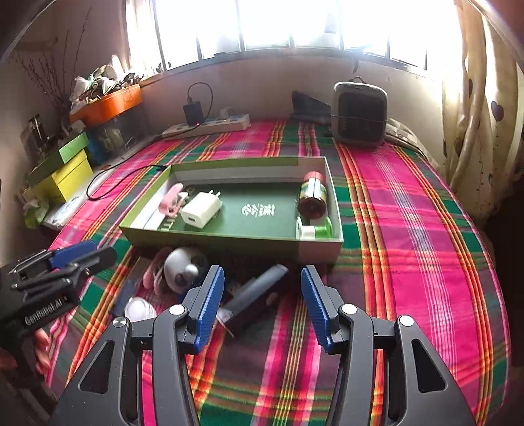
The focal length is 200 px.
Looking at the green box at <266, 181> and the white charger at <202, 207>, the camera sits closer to the white charger.
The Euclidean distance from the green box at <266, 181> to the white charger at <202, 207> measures 10.4cm.
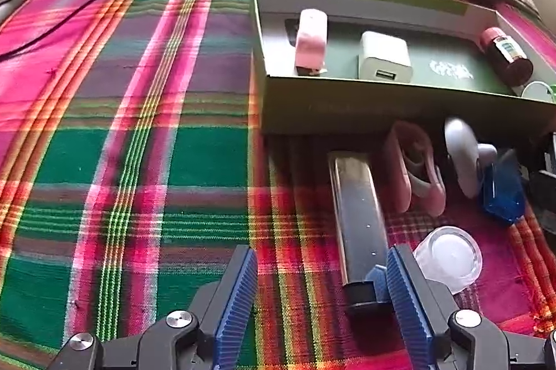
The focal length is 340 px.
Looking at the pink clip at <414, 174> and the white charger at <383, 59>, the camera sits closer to the pink clip.
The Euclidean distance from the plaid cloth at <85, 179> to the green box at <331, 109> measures 12.3cm.
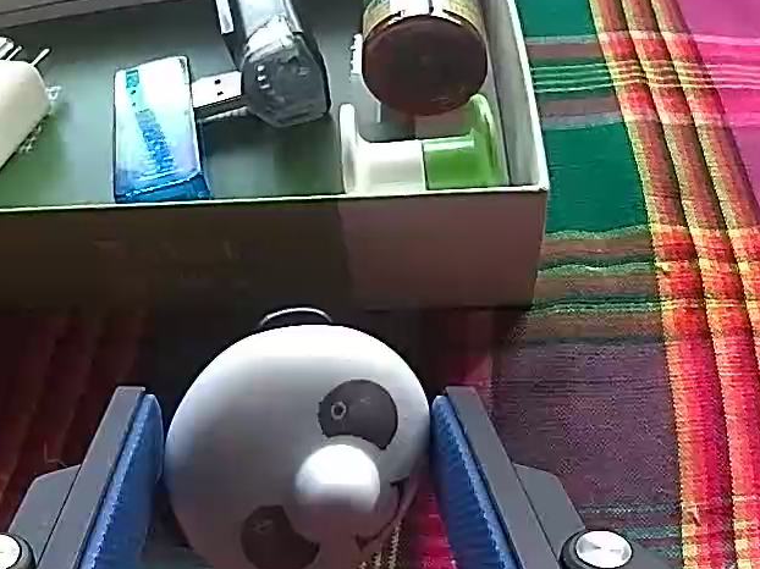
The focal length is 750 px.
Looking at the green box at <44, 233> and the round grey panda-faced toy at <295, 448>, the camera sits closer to the round grey panda-faced toy.
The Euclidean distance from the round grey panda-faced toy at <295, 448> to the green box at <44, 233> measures 7.0cm.
